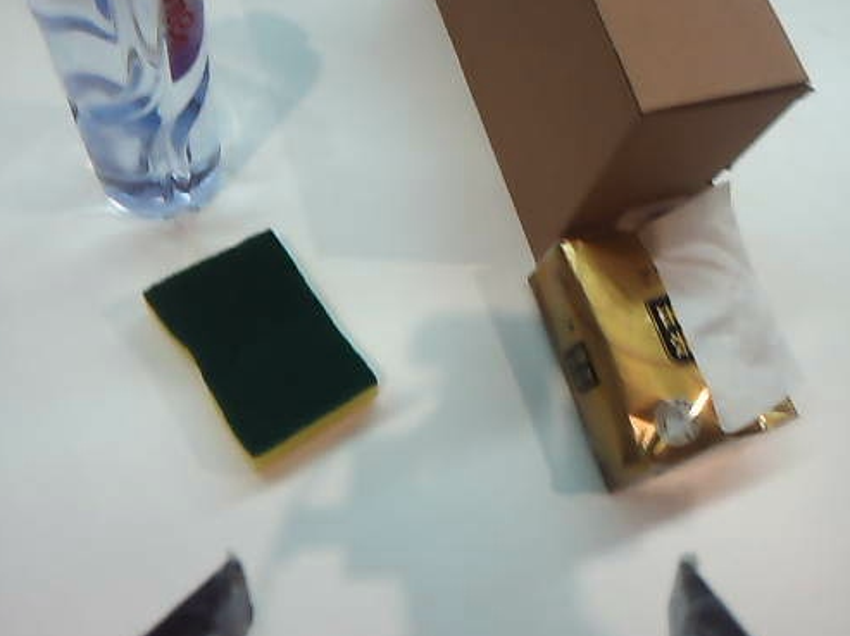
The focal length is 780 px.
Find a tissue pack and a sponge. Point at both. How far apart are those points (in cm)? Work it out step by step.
Tissue pack: at (640, 388), depth ≈ 40.3 cm
Sponge: at (275, 361), depth ≈ 38.7 cm
Difference in the image plane ≈ 18.3 cm
Depth difference = 40.3 - 38.7 = 1.6 cm
Straight-line distance = √(difference in the image plane² + depth difference²) = √(18.3² + 1.6²) = 18.4 cm
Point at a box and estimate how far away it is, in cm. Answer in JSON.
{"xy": [628, 59], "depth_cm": 33.1}
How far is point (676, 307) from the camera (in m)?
0.42
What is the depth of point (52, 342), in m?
0.39
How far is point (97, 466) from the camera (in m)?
0.37
